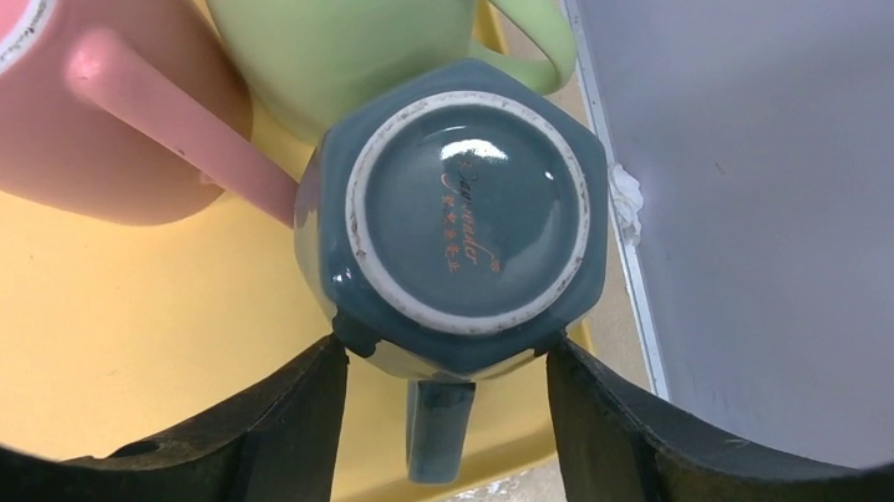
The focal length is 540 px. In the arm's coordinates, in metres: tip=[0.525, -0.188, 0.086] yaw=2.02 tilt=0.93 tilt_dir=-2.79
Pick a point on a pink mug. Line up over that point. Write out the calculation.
Pink mug: pixel (84, 105)
Spot straight below the gripper: (445, 377)
Offset right in the picture ≈ -0.080 m
Offset up in the picture ≈ 0.059 m
Picture right, in the arm's axes = (cos(yaw), sin(yaw)) = (cos(2.02), sin(2.02)) = (-0.434, 0.901)
Picture up, in the arm's axes = (-sin(yaw), cos(yaw)) = (-0.901, -0.434)
Move = offset right * picture right + offset up * picture up = -0.080 * (-0.434, 0.901) + 0.059 * (-0.901, -0.434) = (-0.018, -0.098) m
Target = tip + move = (0.525, -0.188) + (-0.018, -0.098) = (0.507, -0.286) m
Distance to move = sqrt((-0.018)^2 + (-0.098)^2) = 0.100 m
Already lined up (within 0.02 m)? 0.100 >= 0.02, so no
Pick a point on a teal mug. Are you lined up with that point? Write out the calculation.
Teal mug: pixel (451, 199)
Spot straight below the gripper: (445, 377)
Offset right in the picture ≈ -0.004 m
Offset up in the picture ≈ 0.038 m
Picture right, in the arm's axes = (cos(yaw), sin(yaw)) = (cos(2.02), sin(2.02)) = (-0.434, 0.901)
Picture up, in the arm's axes = (-sin(yaw), cos(yaw)) = (-0.901, -0.434)
Move = offset right * picture right + offset up * picture up = -0.004 * (-0.434, 0.901) + 0.038 * (-0.901, -0.434) = (-0.033, -0.020) m
Target = tip + move = (0.525, -0.188) + (-0.033, -0.020) = (0.492, -0.208) m
Distance to move = sqrt((-0.033)^2 + (-0.020)^2) = 0.039 m
Lined up (within 0.02 m)? 0.039 >= 0.02, so no
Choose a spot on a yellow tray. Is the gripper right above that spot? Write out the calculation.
Yellow tray: pixel (95, 324)
Spot straight below the gripper: (445, 377)
Offset right in the picture ≈ -0.122 m
Offset up in the picture ≈ 0.016 m
Picture right, in the arm's axes = (cos(yaw), sin(yaw)) = (cos(2.02), sin(2.02)) = (-0.434, 0.901)
Picture up, in the arm's axes = (-sin(yaw), cos(yaw)) = (-0.901, -0.434)
Move = offset right * picture right + offset up * picture up = -0.122 * (-0.434, 0.901) + 0.016 * (-0.901, -0.434) = (0.039, -0.117) m
Target = tip + move = (0.525, -0.188) + (0.039, -0.117) = (0.564, -0.305) m
Distance to move = sqrt(0.039^2 + (-0.117)^2) = 0.123 m
Lined up (within 0.02 m)? 0.123 >= 0.02, so no
